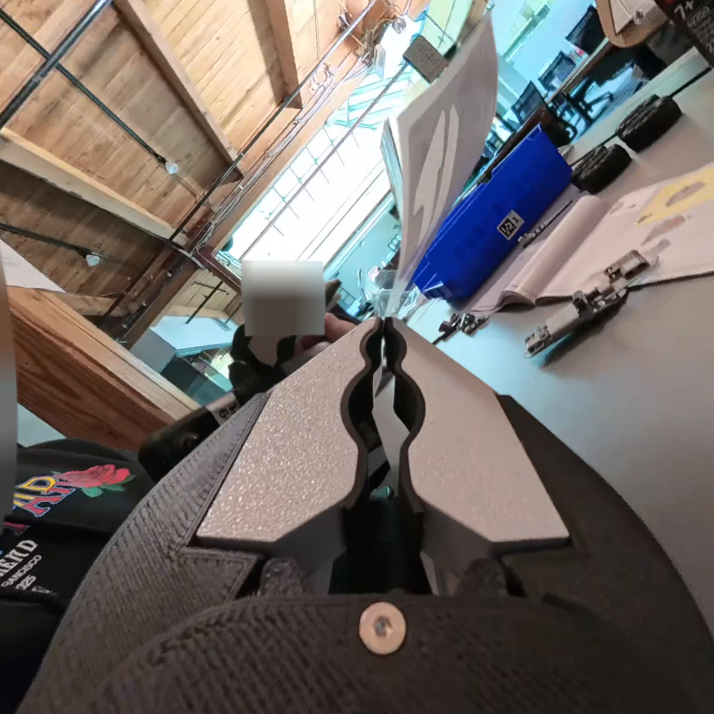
Prompt: Can you tell how far the point at column 704, row 133 is from the camera? (in meters) Just the number.
Response: 0.322

Prompt: Can you tell how far the point at column 526, row 194 is from the camera? (in meters) Just the number.
Response: 0.616

Prompt: Can you tell how far the point at column 665, row 43 is from the camera? (in meters) Just the number.
Response: 2.057

Prompt: Can you tell how far the point at column 510, row 214 is from the camera? (in meters) Just the number.
Response: 0.620

Prompt: Can you tell how far the point at column 668, row 254 is from the camera? (in meters) Just the number.
Response: 0.239

